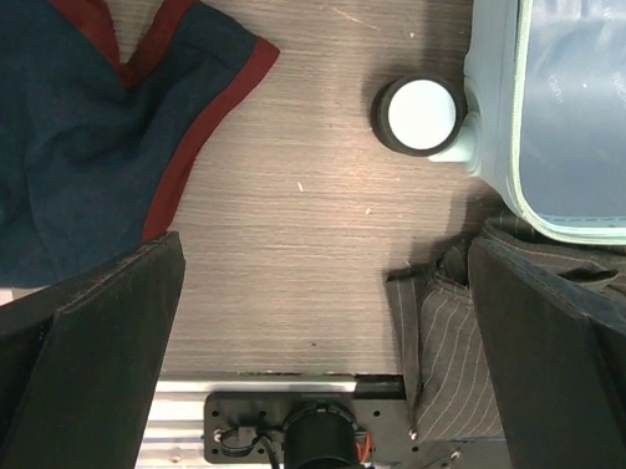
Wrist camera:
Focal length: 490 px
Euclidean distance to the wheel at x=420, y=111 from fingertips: 19 cm
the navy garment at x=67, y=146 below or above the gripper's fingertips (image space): above
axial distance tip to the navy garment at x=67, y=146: 12 cm
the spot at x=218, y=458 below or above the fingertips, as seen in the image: below
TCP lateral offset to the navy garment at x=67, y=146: left by 16 cm
